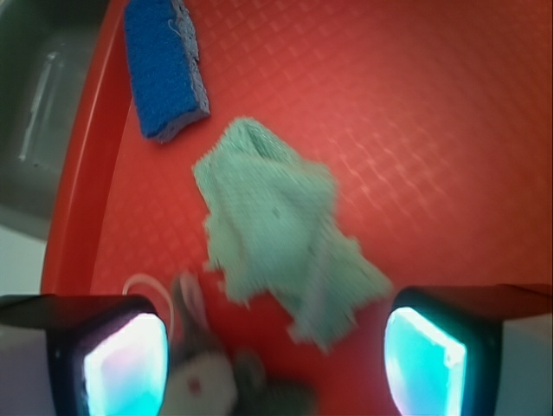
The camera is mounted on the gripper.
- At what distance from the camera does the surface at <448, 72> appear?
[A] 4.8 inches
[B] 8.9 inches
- [A] 4.8 inches
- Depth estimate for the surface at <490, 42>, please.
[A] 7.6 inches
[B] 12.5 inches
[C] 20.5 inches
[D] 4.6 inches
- [D] 4.6 inches
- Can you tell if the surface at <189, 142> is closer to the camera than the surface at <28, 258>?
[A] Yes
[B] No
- [A] Yes
